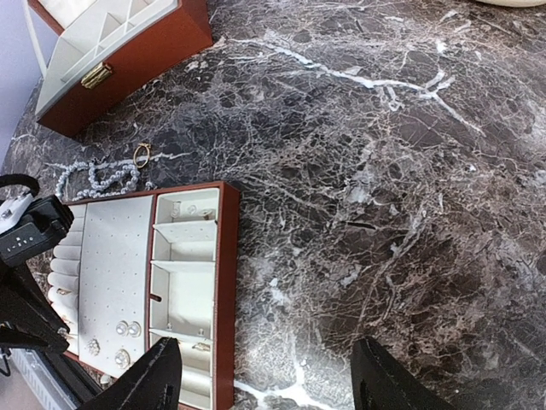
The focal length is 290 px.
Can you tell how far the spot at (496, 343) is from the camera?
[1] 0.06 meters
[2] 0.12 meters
2
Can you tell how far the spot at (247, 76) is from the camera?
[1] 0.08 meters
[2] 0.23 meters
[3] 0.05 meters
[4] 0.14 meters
2
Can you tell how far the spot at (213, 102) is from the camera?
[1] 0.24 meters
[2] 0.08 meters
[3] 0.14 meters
1
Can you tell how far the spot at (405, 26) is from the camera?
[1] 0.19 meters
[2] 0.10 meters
1
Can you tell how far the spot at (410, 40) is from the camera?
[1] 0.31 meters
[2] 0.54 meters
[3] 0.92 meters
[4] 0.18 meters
4
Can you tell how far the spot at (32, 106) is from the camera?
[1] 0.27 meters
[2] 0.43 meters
2
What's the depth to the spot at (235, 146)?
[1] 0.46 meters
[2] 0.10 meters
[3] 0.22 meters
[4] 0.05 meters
3
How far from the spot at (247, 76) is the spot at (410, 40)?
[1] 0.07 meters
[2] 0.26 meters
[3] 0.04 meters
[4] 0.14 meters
4
